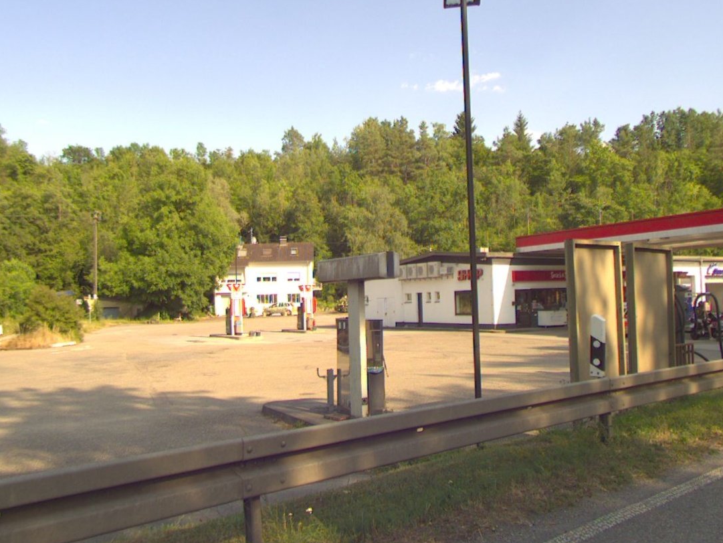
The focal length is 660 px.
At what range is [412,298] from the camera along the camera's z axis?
149 feet

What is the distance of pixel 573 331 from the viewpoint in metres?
7.80

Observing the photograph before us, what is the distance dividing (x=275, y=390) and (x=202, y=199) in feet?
185

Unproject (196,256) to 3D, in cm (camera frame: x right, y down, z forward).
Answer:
(-1701, -151, 6757)

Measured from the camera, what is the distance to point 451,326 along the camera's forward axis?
4159cm

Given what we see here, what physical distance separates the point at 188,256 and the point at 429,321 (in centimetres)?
3211

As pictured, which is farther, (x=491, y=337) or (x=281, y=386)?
(x=491, y=337)

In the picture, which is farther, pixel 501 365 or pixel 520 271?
pixel 520 271

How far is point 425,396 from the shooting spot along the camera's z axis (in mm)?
12890

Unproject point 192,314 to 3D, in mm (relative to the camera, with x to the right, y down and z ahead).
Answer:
(-18094, 4350, 69611)

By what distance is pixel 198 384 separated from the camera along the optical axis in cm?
1556

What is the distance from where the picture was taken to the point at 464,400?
12374mm

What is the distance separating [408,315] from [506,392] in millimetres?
32259

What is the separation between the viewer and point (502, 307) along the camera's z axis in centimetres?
3851

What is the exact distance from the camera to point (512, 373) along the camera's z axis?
662 inches

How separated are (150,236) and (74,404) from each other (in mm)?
55690

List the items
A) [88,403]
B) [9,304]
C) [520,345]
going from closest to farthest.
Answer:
[88,403], [520,345], [9,304]

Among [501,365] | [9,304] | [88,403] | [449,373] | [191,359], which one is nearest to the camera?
[88,403]

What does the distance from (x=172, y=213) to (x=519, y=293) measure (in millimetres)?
38804

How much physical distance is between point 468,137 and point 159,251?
61297 mm

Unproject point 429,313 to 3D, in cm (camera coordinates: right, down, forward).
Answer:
(439, 261, 4362)

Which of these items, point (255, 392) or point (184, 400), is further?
point (255, 392)

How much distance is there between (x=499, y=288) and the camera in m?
38.5
